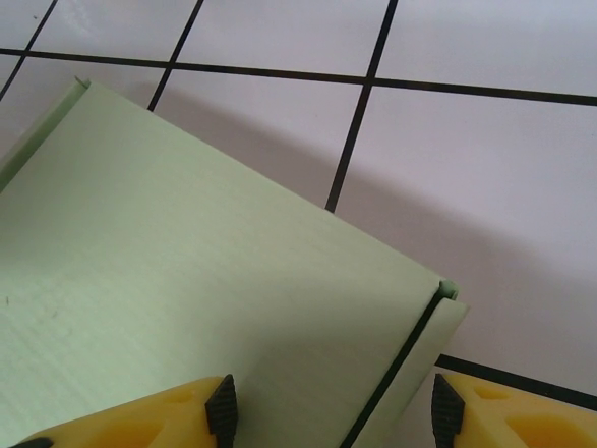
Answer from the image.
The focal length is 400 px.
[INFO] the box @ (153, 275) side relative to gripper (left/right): Left.
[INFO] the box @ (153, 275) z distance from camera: 11 cm.
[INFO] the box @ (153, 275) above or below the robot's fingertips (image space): Above.
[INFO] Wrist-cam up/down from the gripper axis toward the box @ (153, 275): Up.
